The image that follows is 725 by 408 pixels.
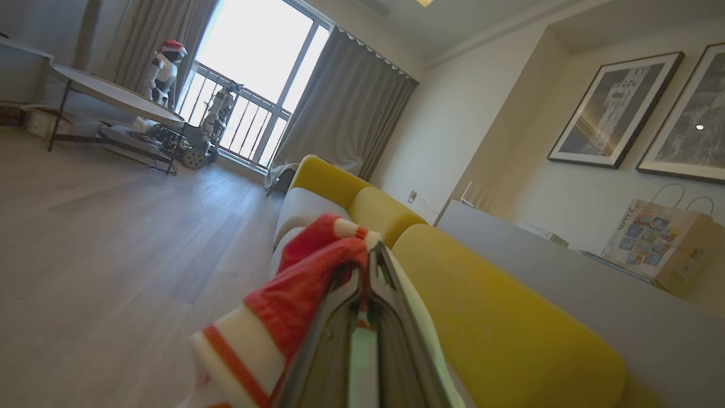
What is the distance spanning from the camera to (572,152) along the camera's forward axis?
158.5cm

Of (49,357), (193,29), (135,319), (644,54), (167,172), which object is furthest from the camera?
(193,29)

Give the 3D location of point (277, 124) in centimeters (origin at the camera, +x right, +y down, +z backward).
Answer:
(-113.6, -108.3, -383.1)

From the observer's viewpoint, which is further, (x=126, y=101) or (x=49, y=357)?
(x=126, y=101)

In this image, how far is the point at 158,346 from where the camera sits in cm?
84.4

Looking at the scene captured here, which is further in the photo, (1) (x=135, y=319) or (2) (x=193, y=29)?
(2) (x=193, y=29)

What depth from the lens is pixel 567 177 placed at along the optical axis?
60.99 inches

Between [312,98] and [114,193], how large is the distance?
2.612 meters

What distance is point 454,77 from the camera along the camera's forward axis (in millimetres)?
3007

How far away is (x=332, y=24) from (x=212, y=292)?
3716 millimetres

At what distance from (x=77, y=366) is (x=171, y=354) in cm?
22.3

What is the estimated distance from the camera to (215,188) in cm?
258.6

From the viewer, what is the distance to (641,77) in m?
1.415

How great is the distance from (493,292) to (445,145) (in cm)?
172.5

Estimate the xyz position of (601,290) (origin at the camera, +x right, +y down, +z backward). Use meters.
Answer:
(0.783, 0.284, -0.892)

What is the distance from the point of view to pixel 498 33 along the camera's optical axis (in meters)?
2.443

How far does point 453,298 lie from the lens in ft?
3.334

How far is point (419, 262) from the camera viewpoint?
132.8cm

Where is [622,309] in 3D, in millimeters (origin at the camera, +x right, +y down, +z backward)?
(787, 319, -816)

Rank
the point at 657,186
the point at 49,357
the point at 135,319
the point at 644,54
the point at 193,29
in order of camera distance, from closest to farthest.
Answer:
the point at 49,357, the point at 135,319, the point at 657,186, the point at 644,54, the point at 193,29

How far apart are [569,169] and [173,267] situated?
209.2 cm

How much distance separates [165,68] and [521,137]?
10.104ft

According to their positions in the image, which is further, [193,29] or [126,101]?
[193,29]
